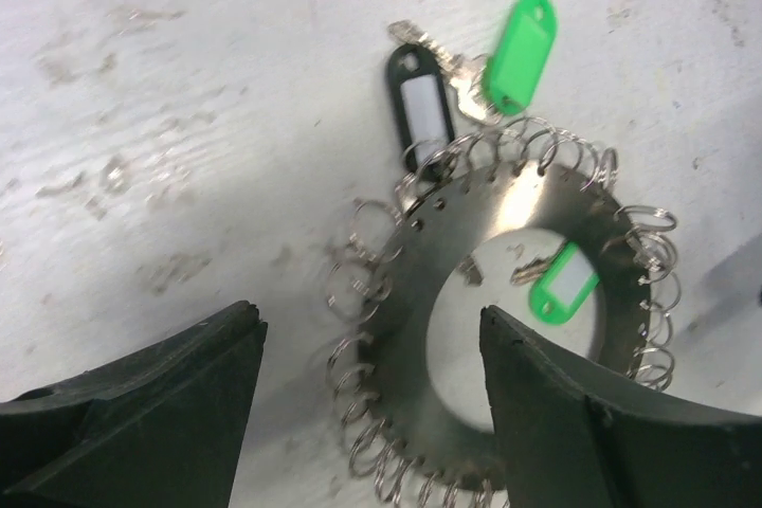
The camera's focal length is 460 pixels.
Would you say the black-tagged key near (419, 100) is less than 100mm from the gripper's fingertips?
Yes
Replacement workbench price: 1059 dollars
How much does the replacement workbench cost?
1059 dollars
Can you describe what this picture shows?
A flat metal ring with many small wire loops around its edge lies on a scuffed pale surface with some tagged keys, seen between two dark gripper fingers.
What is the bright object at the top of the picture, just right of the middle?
A green key tag
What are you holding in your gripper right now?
Nothing, as far as I can see
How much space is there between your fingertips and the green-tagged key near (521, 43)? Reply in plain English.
About 116mm straight-line.
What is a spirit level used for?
It is used to check whether a surface is perfectly horizontal or vertical.
